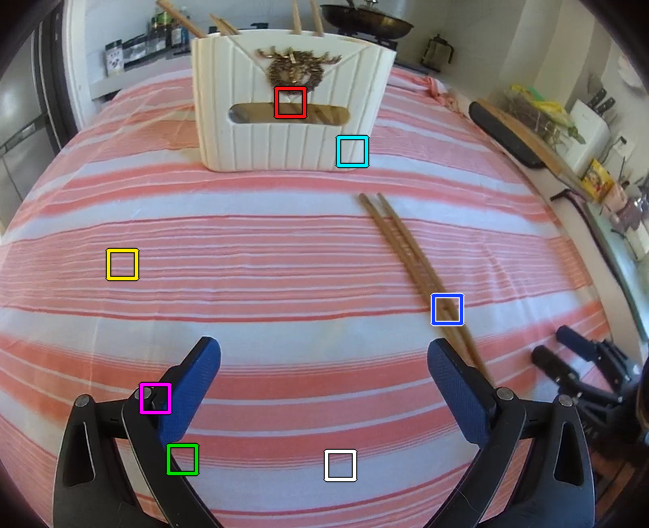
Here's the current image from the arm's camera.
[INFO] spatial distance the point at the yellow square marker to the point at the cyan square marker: 210 mm.
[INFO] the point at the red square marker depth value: 159 mm.
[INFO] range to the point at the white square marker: 97 mm.
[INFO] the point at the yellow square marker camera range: 136 mm.
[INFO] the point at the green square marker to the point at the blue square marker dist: 188 mm.
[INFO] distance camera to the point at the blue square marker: 158 mm.
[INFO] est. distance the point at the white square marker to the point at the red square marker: 235 mm.
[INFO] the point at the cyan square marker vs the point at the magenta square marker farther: The point at the cyan square marker.
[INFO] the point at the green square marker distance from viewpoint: 84 mm.
